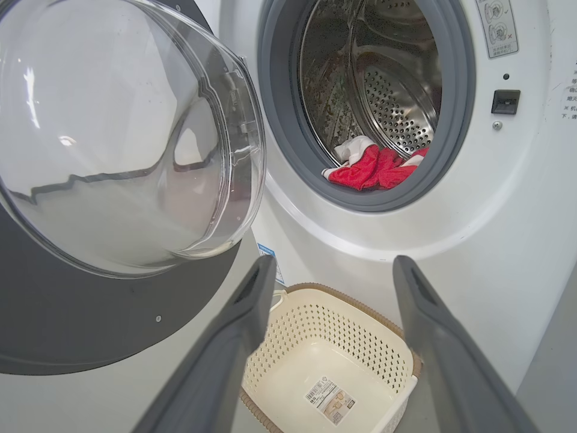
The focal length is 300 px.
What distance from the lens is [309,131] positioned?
0.534 m

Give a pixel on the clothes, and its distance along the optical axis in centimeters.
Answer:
(374,169), 46.1 centimeters

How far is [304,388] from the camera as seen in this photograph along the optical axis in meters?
0.521

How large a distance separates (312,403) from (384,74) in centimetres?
65.8

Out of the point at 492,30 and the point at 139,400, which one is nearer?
the point at 492,30

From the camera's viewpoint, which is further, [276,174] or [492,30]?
[276,174]

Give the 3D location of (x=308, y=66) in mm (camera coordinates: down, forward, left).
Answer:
(-265, 513, -34)

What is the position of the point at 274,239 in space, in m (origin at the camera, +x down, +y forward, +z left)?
(0.049, 0.654, 0.029)

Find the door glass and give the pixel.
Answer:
[109, 132]

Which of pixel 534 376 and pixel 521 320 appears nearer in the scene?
pixel 521 320

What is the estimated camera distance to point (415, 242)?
1.289ft

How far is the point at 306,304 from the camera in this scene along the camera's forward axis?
1.901 ft

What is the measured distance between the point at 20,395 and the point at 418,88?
3.362 ft

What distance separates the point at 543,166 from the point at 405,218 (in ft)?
0.593

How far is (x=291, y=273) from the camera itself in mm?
681

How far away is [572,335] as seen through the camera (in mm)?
472

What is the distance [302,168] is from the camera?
20.14 inches

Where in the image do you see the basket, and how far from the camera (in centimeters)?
[354,305], 50.1 centimeters

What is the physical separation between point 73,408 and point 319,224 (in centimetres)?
57.1

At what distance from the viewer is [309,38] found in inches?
18.57
